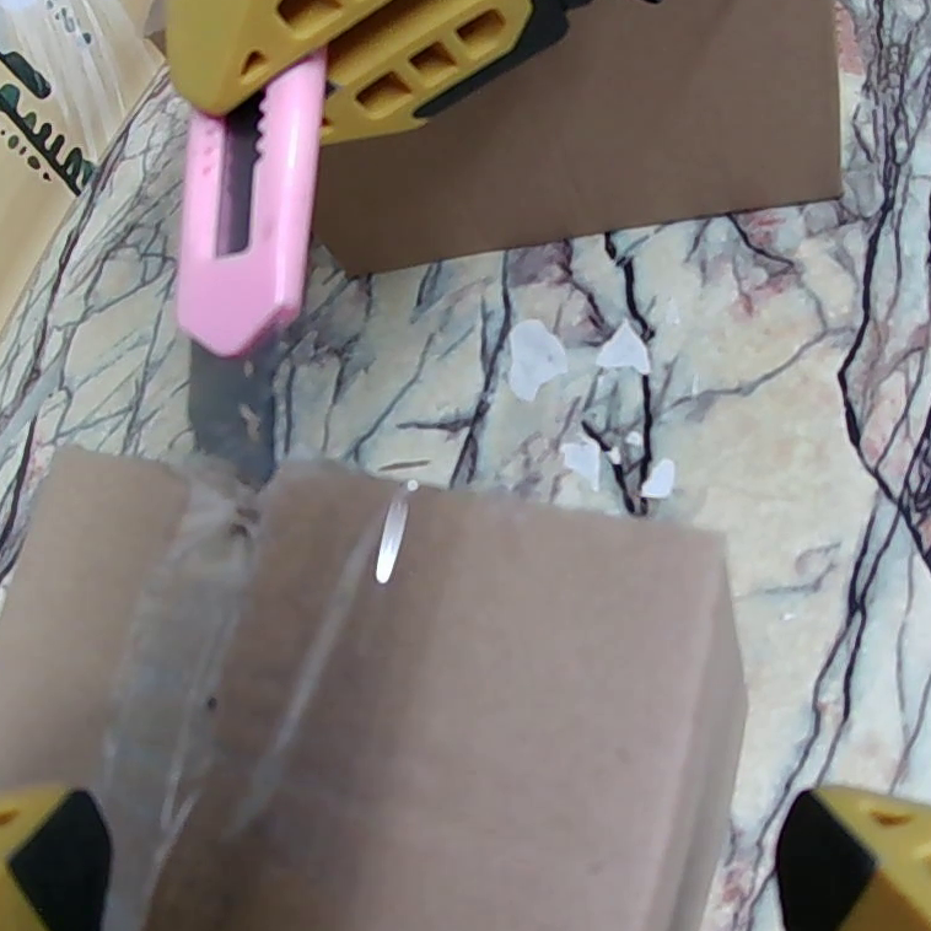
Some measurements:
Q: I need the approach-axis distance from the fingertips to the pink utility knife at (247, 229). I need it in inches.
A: 3 in
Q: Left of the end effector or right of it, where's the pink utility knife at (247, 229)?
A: Left
